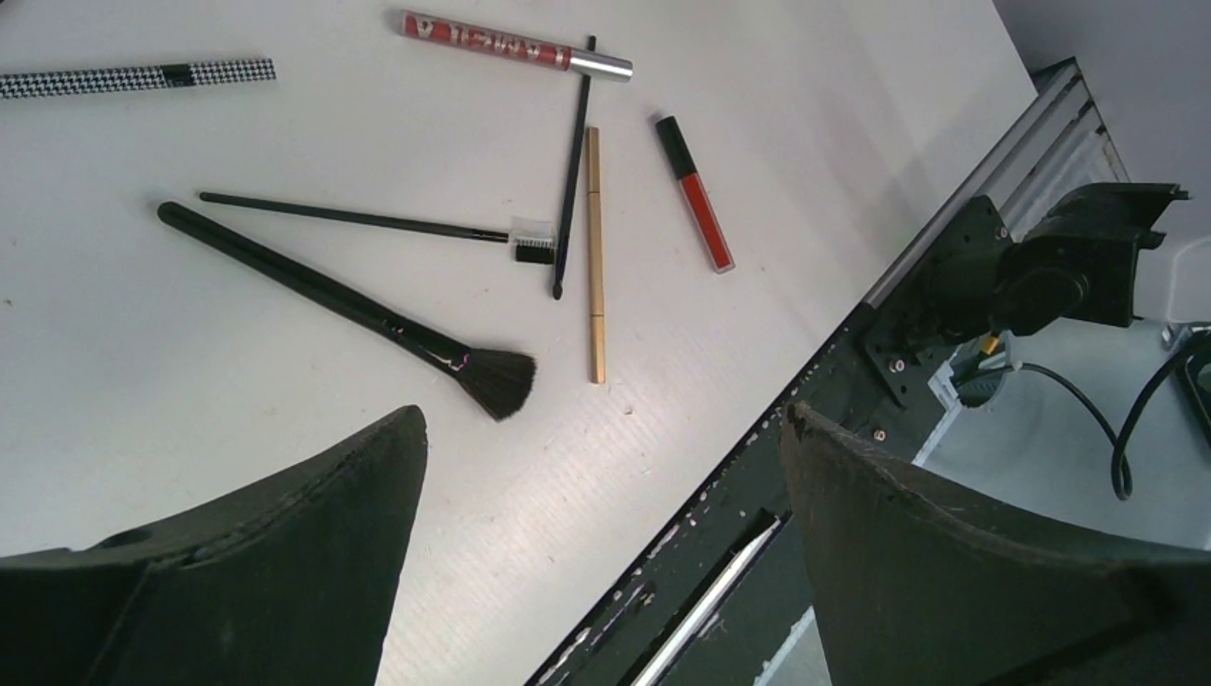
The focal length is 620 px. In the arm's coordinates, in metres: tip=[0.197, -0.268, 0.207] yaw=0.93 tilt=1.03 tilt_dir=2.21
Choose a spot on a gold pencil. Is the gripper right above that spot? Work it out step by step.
Gold pencil: at (590, 135)
Spot straight below the gripper: (447, 406)
Offset right in the image ≈ 0.080 m
Offset up in the image ≈ 0.161 m
Image right, in the arm's axes = (cos(yaw), sin(yaw)) = (cos(0.93), sin(0.93)) = (0.598, 0.802)
Image up, in the arm's axes = (-sin(yaw), cos(yaw)) = (-0.802, 0.598)
Move = offset right × image right + offset up × image up = 0.080 × (0.598, 0.802) + 0.161 × (-0.802, 0.598) = (-0.081, 0.160) m
Goal = tip + move = (0.197, -0.268) + (-0.081, 0.160) = (0.116, -0.108) m
Distance to move = √((-0.081)² + 0.160²) = 0.179 m
Lined up (within 0.02 m)? 0.179 ≥ 0.02, so no
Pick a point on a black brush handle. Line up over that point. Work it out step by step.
Black brush handle: at (322, 289)
Spot straight below the gripper: (447, 406)
Offset right in the image ≈ -0.064 m
Offset up in the image ≈ 0.059 m
Image right, in the arm's axes = (cos(yaw), sin(yaw)) = (cos(0.93), sin(0.93)) = (0.598, 0.802)
Image up, in the arm's axes = (-sin(yaw), cos(yaw)) = (-0.802, 0.598)
Move = offset right × image right + offset up × image up = -0.064 × (0.598, 0.802) + 0.059 × (-0.802, 0.598) = (-0.086, -0.016) m
Goal = tip + move = (0.197, -0.268) + (-0.086, -0.016) = (0.111, -0.284) m
Distance to move = √((-0.086)² + (-0.016)²) = 0.087 m
Lined up to begin with (within 0.02 m)? 0.087 ≥ 0.02, so no
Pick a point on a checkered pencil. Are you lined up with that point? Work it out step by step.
Checkered pencil: at (43, 85)
Spot straight below the gripper: (447, 406)
Offset right in the image ≈ -0.174 m
Offset up in the image ≈ 0.140 m
Image right, in the arm's axes = (cos(yaw), sin(yaw)) = (cos(0.93), sin(0.93)) = (0.598, 0.802)
Image up, in the arm's axes = (-sin(yaw), cos(yaw)) = (-0.802, 0.598)
Move = offset right × image right + offset up × image up = -0.174 × (0.598, 0.802) + 0.140 × (-0.802, 0.598) = (-0.216, -0.056) m
Goal = tip + move = (0.197, -0.268) + (-0.216, -0.056) = (-0.019, -0.324) m
Distance to move = √((-0.216)² + (-0.056)²) = 0.223 m
Lined up (within 0.02 m)? 0.223 ≥ 0.02, so no
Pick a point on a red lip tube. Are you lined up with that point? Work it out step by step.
Red lip tube: at (666, 127)
Spot straight below the gripper: (447, 406)
Offset right in the image ≈ 0.130 m
Offset up in the image ≈ 0.173 m
Image right, in the arm's axes = (cos(yaw), sin(yaw)) = (cos(0.93), sin(0.93)) = (0.598, 0.802)
Image up, in the arm's axes = (-sin(yaw), cos(yaw)) = (-0.802, 0.598)
Move = offset right × image right + offset up × image up = 0.130 × (0.598, 0.802) + 0.173 × (-0.802, 0.598) = (-0.061, 0.208) m
Goal = tip + move = (0.197, -0.268) + (-0.061, 0.208) = (0.136, -0.060) m
Distance to move = √((-0.061)² + 0.208²) = 0.217 m
Lined up (within 0.02 m)? 0.217 ≥ 0.02, so no
